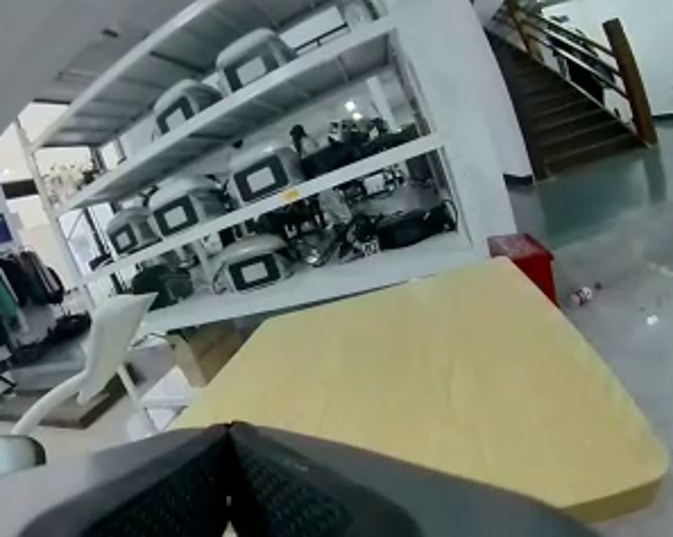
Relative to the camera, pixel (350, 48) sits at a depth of 1.036 meters.
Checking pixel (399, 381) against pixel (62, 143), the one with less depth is pixel (399, 381).
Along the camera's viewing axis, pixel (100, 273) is 1.510 meters out.
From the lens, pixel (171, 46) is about 1.184 meters away.
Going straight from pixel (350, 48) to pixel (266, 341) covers 0.950 meters.
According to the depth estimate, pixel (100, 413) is 2.113 meters from the camera.
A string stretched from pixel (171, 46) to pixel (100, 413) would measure 2.540 meters.
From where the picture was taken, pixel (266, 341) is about 0.756 meters away.
